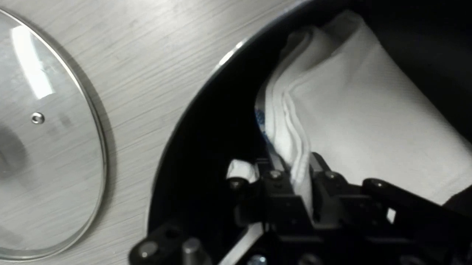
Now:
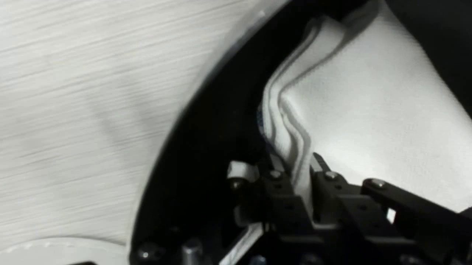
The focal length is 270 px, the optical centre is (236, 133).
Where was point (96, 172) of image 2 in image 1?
hidden
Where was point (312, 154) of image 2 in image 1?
moved
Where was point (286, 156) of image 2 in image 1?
moved
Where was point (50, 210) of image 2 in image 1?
hidden
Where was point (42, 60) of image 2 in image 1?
[163, 119]
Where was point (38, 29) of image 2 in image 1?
[160, 97]
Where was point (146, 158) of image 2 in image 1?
hidden
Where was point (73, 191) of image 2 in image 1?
hidden
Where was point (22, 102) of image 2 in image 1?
[149, 152]
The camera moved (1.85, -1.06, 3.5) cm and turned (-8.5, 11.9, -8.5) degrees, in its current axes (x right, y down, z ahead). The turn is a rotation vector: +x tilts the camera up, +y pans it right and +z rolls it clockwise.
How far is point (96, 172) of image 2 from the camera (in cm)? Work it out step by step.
In image 1: hidden, so can't triangulate
Depth ≈ 19.4 cm
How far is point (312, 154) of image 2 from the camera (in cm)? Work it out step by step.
In image 1: it moved, so can't triangulate
Depth ≈ 15.5 cm
